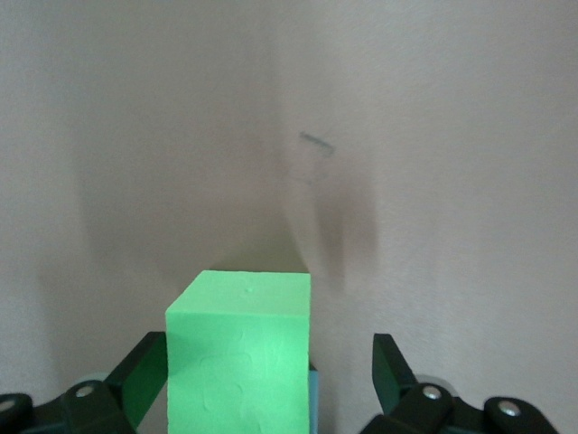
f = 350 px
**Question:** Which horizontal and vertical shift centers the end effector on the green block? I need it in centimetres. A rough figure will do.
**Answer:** Shift it 1 centimeter to the left and 2 centimeters up.

